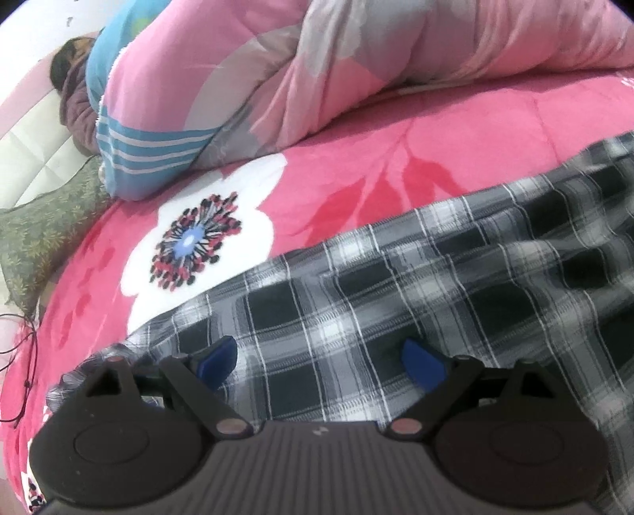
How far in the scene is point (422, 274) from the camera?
0.510 ft

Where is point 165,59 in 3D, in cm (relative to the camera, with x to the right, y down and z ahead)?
(-14.8, -20.7, 20.2)

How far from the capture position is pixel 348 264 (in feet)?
0.586

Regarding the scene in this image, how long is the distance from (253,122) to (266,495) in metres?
0.332

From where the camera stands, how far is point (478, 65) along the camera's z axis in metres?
0.221

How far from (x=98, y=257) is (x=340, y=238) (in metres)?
0.454

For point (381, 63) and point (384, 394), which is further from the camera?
point (381, 63)

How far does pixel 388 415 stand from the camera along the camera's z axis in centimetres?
12.6

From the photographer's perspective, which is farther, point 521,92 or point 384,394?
point 521,92

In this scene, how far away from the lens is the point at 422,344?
0.392 ft

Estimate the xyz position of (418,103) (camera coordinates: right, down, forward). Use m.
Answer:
(0.106, -0.183, 0.271)

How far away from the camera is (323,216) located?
23.7 cm

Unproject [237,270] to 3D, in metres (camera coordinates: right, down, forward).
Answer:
(-0.069, -0.003, 0.245)

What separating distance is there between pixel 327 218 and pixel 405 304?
0.111 metres

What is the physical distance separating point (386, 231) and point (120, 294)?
325 mm

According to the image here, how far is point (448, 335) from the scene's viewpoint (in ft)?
0.439

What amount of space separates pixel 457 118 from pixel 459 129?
21 mm

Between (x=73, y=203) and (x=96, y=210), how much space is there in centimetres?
6.7

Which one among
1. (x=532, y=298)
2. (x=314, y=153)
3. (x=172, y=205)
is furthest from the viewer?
(x=172, y=205)

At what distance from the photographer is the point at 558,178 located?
14.7 cm

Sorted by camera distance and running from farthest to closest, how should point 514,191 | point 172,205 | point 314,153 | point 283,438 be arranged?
point 172,205 → point 314,153 → point 514,191 → point 283,438

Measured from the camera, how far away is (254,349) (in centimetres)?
16.8

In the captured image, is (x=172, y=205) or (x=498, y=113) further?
(x=172, y=205)
